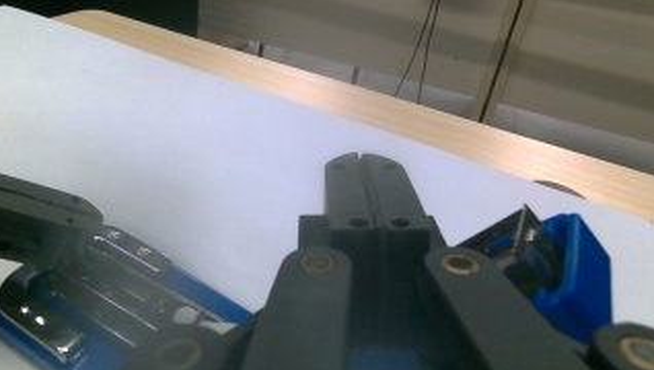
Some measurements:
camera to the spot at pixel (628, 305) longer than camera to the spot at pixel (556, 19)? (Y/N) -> N
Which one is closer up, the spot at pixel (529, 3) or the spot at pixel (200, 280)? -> The spot at pixel (200, 280)
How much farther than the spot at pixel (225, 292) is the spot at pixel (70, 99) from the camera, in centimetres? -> 11.5 cm
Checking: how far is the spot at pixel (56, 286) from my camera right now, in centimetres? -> 16.6 cm
